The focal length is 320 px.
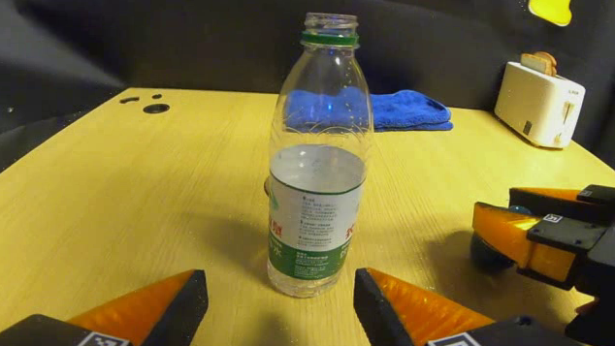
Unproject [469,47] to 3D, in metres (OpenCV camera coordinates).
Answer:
(0.373, -0.298, 0.571)

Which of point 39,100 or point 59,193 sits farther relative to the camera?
point 39,100

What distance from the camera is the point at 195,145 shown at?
44.1cm

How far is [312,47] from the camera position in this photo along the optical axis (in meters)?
0.149

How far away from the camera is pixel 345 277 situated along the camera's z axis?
0.890 ft

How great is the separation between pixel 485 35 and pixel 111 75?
854 mm

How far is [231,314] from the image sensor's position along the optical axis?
225mm

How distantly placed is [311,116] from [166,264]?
21.0 cm

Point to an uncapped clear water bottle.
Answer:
(320, 168)

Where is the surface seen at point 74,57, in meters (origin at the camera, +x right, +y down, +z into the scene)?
(-0.520, -0.277, 0.502)

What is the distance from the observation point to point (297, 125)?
0.547 feet

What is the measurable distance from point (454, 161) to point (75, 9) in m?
0.813

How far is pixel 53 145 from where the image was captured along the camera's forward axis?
0.389m

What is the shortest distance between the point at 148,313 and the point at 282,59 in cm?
58.0

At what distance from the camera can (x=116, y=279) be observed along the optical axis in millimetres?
228

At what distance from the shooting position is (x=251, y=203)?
35.0cm

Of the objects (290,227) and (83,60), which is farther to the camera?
(83,60)

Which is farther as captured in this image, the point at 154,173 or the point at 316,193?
the point at 154,173
